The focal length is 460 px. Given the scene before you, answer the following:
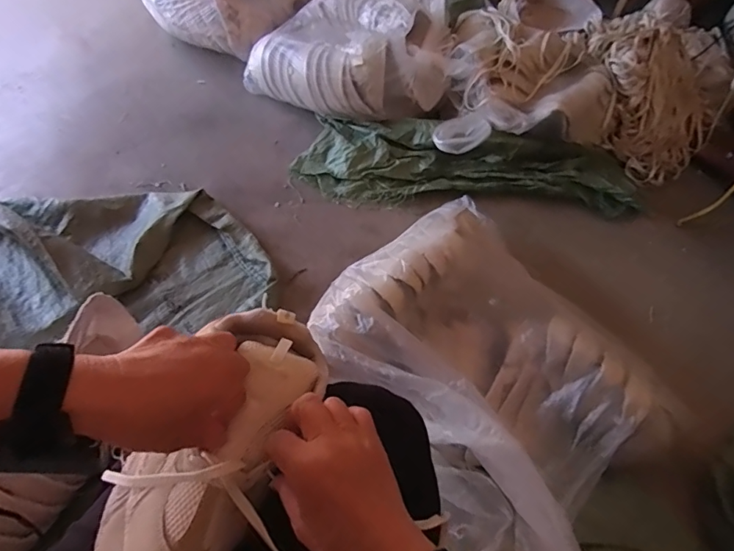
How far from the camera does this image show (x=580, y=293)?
37.24 inches

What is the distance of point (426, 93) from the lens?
3.620ft

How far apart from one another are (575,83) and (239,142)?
0.804 m

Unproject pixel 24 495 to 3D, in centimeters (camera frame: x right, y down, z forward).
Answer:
(-45.9, 29.3, 63.8)

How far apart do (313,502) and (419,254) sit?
0.465 metres

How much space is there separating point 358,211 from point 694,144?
866mm

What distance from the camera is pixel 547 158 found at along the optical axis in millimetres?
1065

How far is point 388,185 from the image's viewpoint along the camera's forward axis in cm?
104.6

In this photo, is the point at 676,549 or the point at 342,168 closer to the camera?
the point at 676,549

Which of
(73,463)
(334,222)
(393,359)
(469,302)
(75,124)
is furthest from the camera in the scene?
(75,124)

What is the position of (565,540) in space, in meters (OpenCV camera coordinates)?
(0.224, 0.298, 0.541)

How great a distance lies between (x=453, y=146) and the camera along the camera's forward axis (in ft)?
3.329

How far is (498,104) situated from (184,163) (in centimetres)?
72.7

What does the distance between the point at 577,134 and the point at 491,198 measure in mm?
246

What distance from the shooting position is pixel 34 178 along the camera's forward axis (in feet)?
3.343

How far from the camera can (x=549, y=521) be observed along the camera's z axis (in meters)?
0.550

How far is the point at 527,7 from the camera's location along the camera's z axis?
3.934 ft

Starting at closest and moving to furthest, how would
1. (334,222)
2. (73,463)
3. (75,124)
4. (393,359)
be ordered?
(73,463)
(393,359)
(334,222)
(75,124)

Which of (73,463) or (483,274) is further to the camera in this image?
(483,274)

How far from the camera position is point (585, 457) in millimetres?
666

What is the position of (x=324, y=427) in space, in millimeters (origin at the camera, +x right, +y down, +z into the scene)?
(-31, 111, 345)

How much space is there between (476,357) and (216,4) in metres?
1.038

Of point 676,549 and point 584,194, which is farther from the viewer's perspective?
point 584,194
